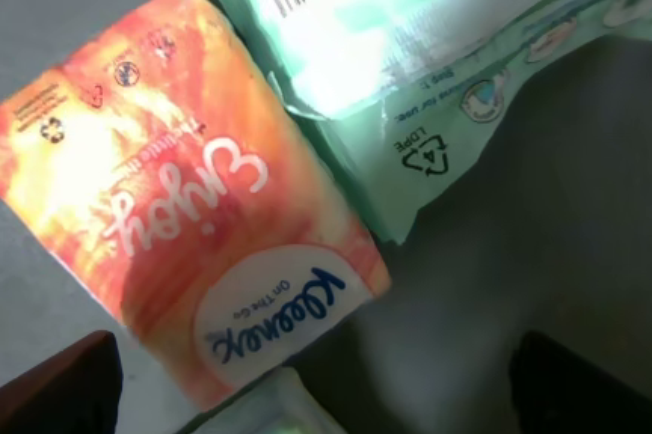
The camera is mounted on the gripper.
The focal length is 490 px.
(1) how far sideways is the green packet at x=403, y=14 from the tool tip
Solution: That's 0.018 meters to the right.
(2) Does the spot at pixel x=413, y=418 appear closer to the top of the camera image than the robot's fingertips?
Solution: No.
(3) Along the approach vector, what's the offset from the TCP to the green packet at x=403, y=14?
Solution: I'd say 0.027 meters.
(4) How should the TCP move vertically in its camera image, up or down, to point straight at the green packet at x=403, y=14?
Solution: It has to go up to point at the green packet at x=403, y=14.
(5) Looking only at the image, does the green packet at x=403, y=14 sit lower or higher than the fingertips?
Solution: In the image, the green packet at x=403, y=14 appears higher than the fingertips.
